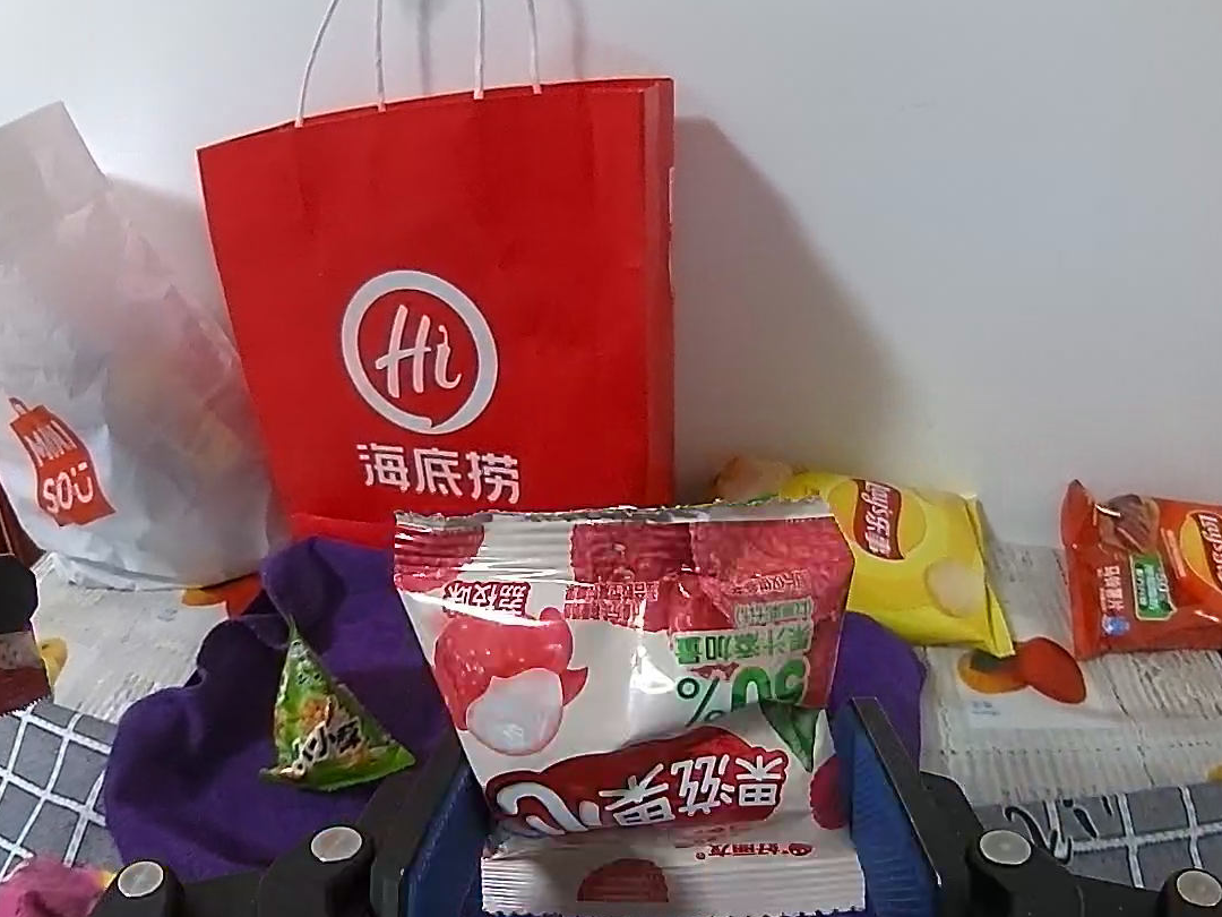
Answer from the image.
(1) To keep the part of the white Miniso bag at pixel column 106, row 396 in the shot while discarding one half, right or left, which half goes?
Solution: Right.
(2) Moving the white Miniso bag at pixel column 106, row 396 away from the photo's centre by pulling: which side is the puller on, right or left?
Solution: Left.
